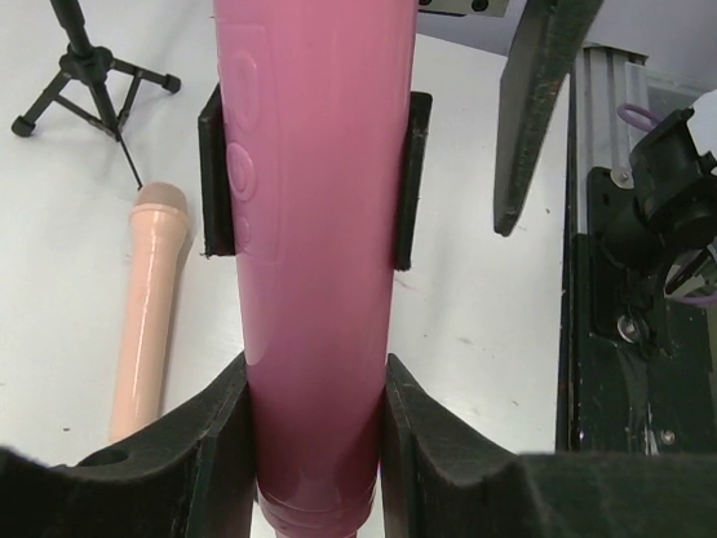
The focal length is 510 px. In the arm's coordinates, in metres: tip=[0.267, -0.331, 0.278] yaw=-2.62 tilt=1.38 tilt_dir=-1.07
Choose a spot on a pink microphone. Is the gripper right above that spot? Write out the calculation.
Pink microphone: at (317, 57)
Where the gripper would land: (322, 366)
Gap right in the picture ~ -0.007 m
Gap up in the picture ~ 0.018 m
Picture right, in the arm's axes = (cos(yaw), sin(yaw)) = (cos(-2.62), sin(-2.62)) = (-0.867, -0.498)
Picture up, in the arm's axes = (-sin(yaw), cos(yaw)) = (0.498, -0.867)
Move = gap right * picture right + gap up * picture up = -0.007 * (-0.867, -0.498) + 0.018 * (0.498, -0.867) = (0.015, -0.012) m
Target = tip + move = (0.267, -0.331) + (0.015, -0.012) = (0.282, -0.343) m
Length of the move = sqrt(0.015**2 + (-0.012)**2) = 0.019 m
Lined up (within 0.02 m)? 0.019 < 0.02, so yes
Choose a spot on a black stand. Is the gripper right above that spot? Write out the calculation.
Black stand: at (87, 64)
Where the gripper would land: (322, 366)
Gap right in the picture ~ -0.187 m
Gap up in the picture ~ 0.309 m
Picture right, in the arm's axes = (cos(yaw), sin(yaw)) = (cos(-2.62), sin(-2.62)) = (-0.867, -0.498)
Picture up, in the arm's axes = (-sin(yaw), cos(yaw)) = (0.498, -0.867)
Move = gap right * picture right + gap up * picture up = -0.187 * (-0.867, -0.498) + 0.309 * (0.498, -0.867) = (0.316, -0.175) m
Target = tip + move = (0.267, -0.331) + (0.316, -0.175) = (0.583, -0.506) m
Length of the move = sqrt(0.316**2 + (-0.175)**2) = 0.361 m
Lined up (within 0.02 m)? 0.361 >= 0.02, so no
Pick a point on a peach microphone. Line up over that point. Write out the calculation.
Peach microphone: at (158, 219)
Where the gripper would land: (322, 366)
Gap right in the picture ~ -0.124 m
Gap up in the picture ~ 0.200 m
Picture right, in the arm's axes = (cos(yaw), sin(yaw)) = (cos(-2.62), sin(-2.62)) = (-0.867, -0.498)
Picture up, in the arm's axes = (-sin(yaw), cos(yaw)) = (0.498, -0.867)
Move = gap right * picture right + gap up * picture up = -0.124 * (-0.867, -0.498) + 0.200 * (0.498, -0.867) = (0.207, -0.112) m
Target = tip + move = (0.267, -0.331) + (0.207, -0.112) = (0.474, -0.443) m
Length of the move = sqrt(0.207**2 + (-0.112)**2) = 0.235 m
Lined up before the move (within 0.02 m)? 0.235 >= 0.02, so no
